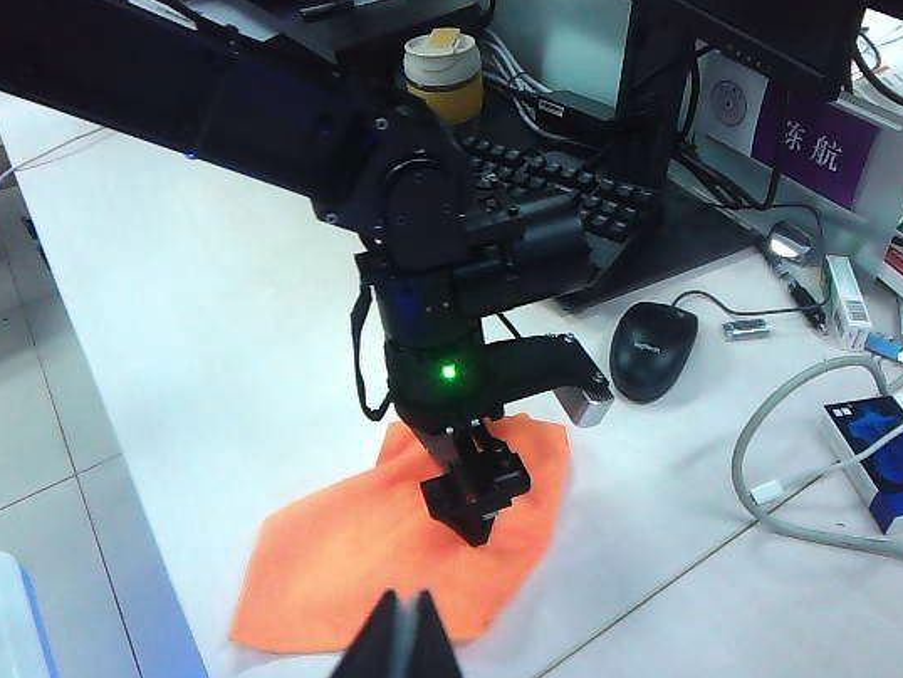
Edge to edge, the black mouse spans 6.0 cm.
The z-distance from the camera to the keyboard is 69.9 cm.
